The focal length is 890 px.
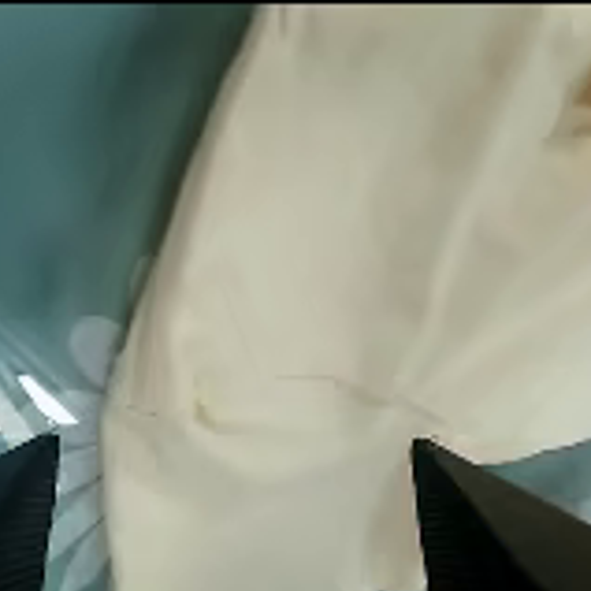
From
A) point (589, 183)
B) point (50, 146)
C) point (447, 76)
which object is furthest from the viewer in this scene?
point (589, 183)

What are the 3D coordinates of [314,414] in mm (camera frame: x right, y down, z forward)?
(6, 40, 301)

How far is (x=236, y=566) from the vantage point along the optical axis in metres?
0.310

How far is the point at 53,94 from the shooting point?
0.170 m

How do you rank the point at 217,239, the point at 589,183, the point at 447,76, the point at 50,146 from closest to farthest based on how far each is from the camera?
the point at 50,146, the point at 217,239, the point at 447,76, the point at 589,183

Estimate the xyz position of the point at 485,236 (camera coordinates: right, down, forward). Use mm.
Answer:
(69, -22, 331)

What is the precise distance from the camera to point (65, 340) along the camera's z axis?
0.659 ft

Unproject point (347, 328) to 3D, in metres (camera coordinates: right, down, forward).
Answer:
(0.017, 0.011, 0.292)

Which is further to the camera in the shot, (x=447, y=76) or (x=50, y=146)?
(x=447, y=76)

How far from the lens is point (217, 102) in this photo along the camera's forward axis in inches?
8.05

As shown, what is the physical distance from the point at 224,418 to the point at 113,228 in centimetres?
8.5

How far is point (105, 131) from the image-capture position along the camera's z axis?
7.23 inches

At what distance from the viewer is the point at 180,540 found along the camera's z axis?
0.902 feet

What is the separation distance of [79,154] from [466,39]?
136 millimetres

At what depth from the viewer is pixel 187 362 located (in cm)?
23.7

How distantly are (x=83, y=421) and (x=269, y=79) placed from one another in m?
0.094

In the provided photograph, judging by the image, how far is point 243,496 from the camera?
0.958ft

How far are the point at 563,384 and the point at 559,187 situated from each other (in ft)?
0.432

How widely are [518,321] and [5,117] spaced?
0.260 m

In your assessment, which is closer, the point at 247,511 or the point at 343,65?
the point at 343,65

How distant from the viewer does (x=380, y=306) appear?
0.980 feet

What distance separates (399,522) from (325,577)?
46 millimetres
